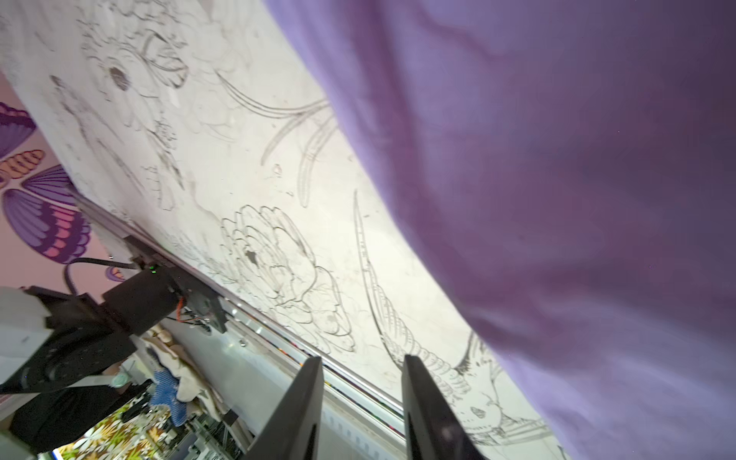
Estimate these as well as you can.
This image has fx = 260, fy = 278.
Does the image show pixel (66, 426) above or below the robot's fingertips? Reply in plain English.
In the image, pixel (66, 426) is below the robot's fingertips.
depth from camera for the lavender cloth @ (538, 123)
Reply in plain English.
7.5 cm or so.
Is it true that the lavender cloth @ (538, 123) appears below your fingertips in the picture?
No.
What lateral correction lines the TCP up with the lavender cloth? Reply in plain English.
Should be 5.1 cm to the right.
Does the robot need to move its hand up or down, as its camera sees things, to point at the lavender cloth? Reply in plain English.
Camera frame says up.
